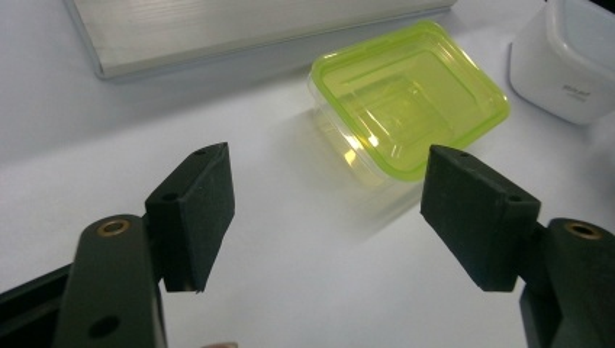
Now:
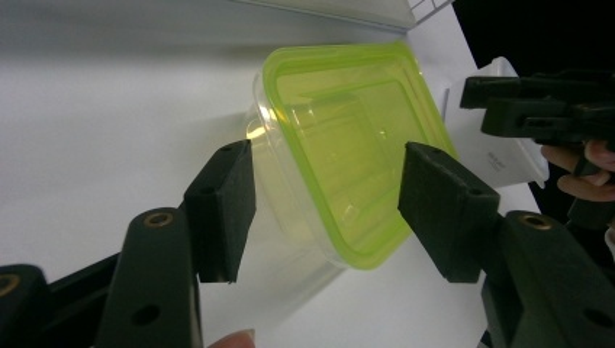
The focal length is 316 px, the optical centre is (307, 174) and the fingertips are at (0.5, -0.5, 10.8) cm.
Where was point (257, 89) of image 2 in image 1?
[312, 89]
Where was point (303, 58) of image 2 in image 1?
[339, 58]
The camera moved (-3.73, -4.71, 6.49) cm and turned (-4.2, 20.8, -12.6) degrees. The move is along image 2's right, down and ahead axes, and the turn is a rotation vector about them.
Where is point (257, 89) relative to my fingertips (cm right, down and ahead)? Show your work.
In image 1: (312, 89)
Lens distortion: small
With the camera's turn undone = (312, 89) rotated by (4.2, -20.8, 12.6) degrees = (216, 49)
Shift in x = 216 − 257 = -41 px
Pixels from centre = 216 − 307 = -91 px
Depth = (focal length × move right − pixels from centre × move ahead) ÷ shift = (316 × (-3.73) − (-91) × 6.49) ÷ (-41) = (-1178.68 − (-590.59)) ÷ (-41) = -588.09 ÷ (-41) = 14.3 cm
Right of the camera = (x − centre x) × depth ÷ focal length = (257 − 307) × 14.3 ÷ 316 = -2.3 cm
Down from the camera = (y − centre y) × depth ÷ focal length = (89 − 174) × 14.3 ÷ 316 = -3.8 cm
Offset = (right, down, depth) − fingertips = (-2.3, -3.8, 14.3) − (0.5, -0.5, 10.8) = (-2.8, -3.3, 3.5) cm
Would the fingertips close on that exact spot? no
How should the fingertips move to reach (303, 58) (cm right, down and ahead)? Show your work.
In image 1: (339, 58)
Lens distortion: small
With the camera's turn undone = (339, 58) rotated by (4.2, -20.8, 12.6) degrees = (251, 26)
Shift in x = 251 − 303 = -52 px
Pixels from centre = 251 − 307 = -56 px
Depth = (focal length × move right − pixels from centre × move ahead) ÷ shift = (316 × (-3.73) − (-56) × 6.49) ÷ (-52) = (-1178.68 − (-363.44)) ÷ (-52) = -815.24 ÷ (-52) = 15.7 cm
Right of the camera = (x − centre x) × depth ÷ focal length = (303 − 307) × 15.7 ÷ 316 = -0.2 cm
Down from the camera = (y − centre y) × depth ÷ focal length = (58 − 174) × 15.7 ÷ 316 = -5.8 cm
Offset = (right, down, depth) − fingertips = (-0.2, -5.8, 15.7) − (0.5, -0.5, 10.8) = (-0.7, -5.3, 4.9) cm
Would the fingertips close on that exact spot? no
